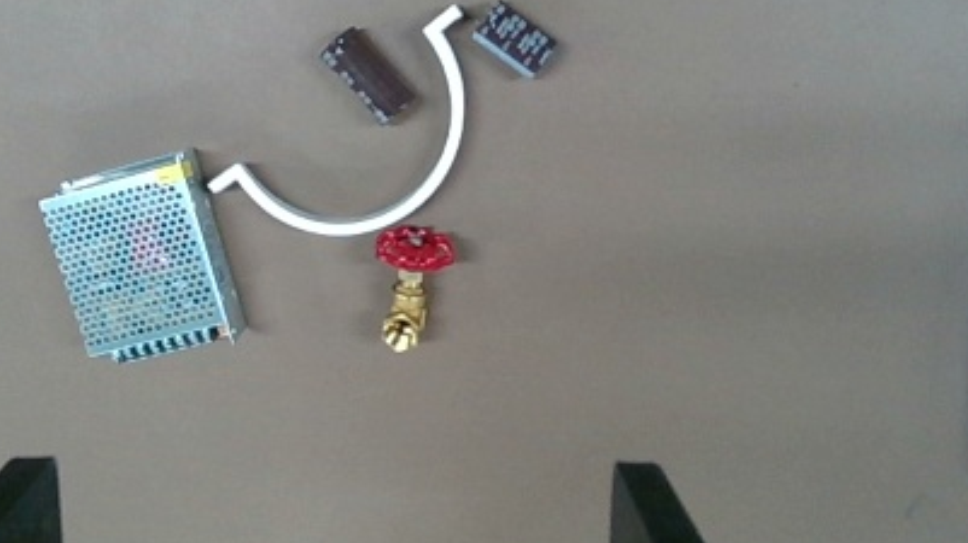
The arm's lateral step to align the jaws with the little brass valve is 2 centimetres right.
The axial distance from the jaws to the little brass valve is 43 centimetres.
